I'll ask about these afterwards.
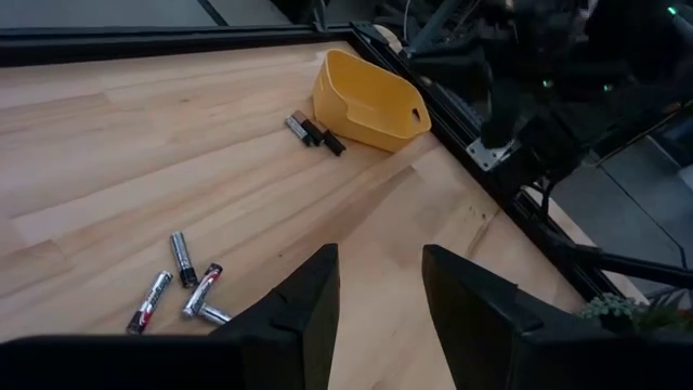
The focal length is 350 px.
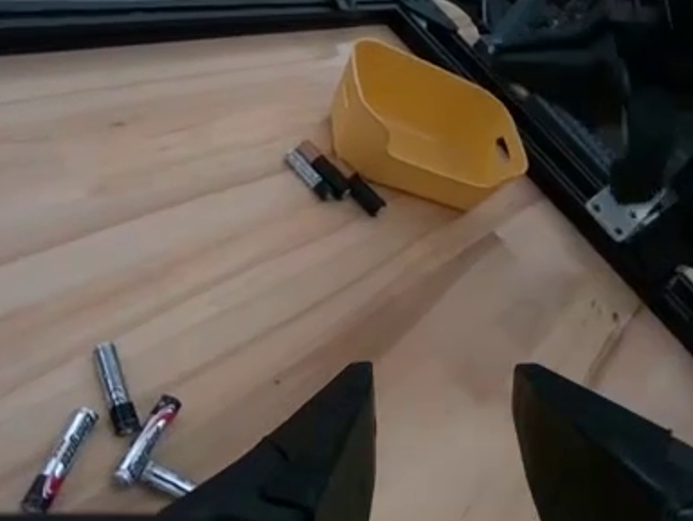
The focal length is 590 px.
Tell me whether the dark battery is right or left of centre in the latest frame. Left
